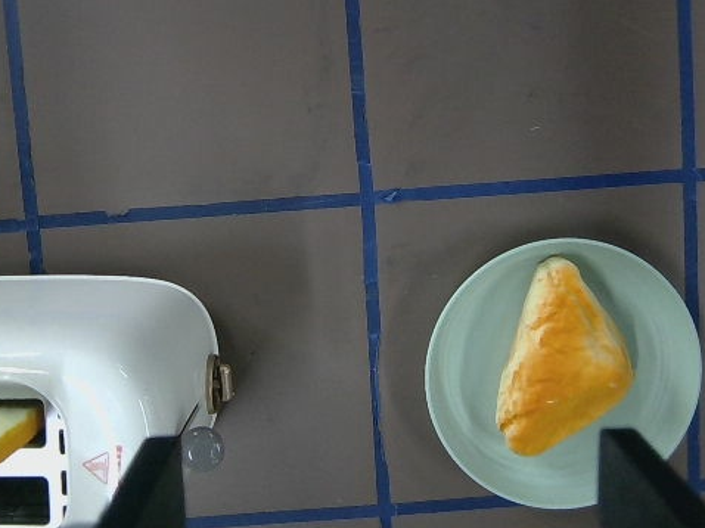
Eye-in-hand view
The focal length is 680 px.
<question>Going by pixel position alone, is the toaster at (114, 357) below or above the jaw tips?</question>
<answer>above</answer>
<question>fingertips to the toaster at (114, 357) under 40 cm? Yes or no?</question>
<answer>yes</answer>
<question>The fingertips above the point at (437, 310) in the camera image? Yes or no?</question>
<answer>no</answer>
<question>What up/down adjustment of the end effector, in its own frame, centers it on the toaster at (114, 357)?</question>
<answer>down by 4.3 cm</answer>
